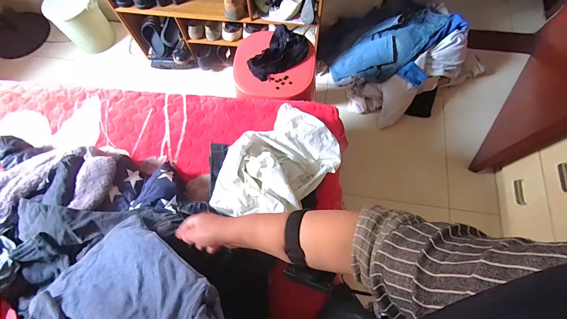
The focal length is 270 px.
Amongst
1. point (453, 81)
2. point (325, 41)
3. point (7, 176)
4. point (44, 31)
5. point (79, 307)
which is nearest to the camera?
point (79, 307)

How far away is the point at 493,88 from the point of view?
1611 mm

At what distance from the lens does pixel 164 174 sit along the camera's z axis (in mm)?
751

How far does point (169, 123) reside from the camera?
0.902 meters

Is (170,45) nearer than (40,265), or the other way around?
(40,265)

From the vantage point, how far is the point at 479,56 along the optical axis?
1497mm

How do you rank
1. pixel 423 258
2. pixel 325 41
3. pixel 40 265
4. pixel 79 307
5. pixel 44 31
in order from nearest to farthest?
1. pixel 423 258
2. pixel 79 307
3. pixel 40 265
4. pixel 325 41
5. pixel 44 31

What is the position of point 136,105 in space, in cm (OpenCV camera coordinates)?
(-50.8, -18.5, 93.7)

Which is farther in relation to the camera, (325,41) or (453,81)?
(325,41)

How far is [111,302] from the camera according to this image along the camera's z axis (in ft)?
1.500

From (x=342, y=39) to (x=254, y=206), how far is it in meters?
1.216

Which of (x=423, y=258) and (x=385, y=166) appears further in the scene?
(x=385, y=166)

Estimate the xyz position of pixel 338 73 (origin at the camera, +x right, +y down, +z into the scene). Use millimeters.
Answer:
(295, -462, 1486)

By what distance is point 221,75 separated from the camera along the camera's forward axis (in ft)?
5.126

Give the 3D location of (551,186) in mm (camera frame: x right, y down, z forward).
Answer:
(935, 97, 976)

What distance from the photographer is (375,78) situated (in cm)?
135.9

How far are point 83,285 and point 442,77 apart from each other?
61.85 inches

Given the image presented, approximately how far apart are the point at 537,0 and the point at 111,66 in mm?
2445

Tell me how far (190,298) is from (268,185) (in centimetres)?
34.7

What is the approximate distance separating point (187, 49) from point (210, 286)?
1367 millimetres

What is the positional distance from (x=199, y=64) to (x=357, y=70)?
0.870 metres

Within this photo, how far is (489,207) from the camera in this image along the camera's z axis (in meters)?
1.203

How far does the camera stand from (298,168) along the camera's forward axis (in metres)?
0.781
